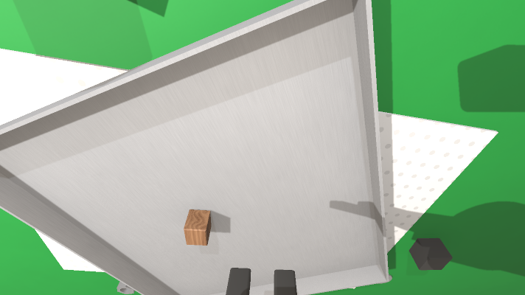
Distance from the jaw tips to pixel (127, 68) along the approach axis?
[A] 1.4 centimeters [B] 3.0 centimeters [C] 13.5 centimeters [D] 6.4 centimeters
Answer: [D]
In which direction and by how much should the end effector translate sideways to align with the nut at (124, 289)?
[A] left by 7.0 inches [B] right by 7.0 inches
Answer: [A]
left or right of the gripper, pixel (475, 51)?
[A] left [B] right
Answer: [B]
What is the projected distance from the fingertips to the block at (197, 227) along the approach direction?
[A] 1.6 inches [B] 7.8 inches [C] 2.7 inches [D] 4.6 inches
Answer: [C]
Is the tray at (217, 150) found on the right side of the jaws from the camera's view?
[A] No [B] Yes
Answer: [A]
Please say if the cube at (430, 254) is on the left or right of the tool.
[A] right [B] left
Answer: [A]
